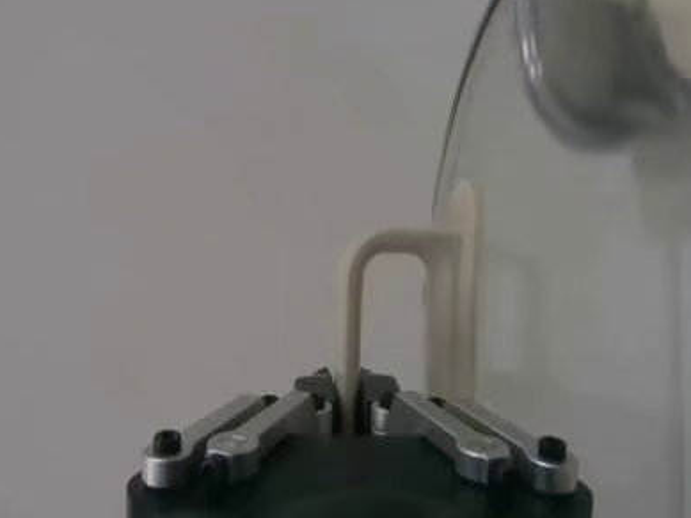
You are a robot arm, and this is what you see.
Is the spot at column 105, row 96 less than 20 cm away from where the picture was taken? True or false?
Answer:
false
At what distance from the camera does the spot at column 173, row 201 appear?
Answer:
56.2 cm
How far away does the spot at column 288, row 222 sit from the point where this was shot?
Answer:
56.3 cm
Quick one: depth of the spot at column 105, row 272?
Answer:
56.5 cm
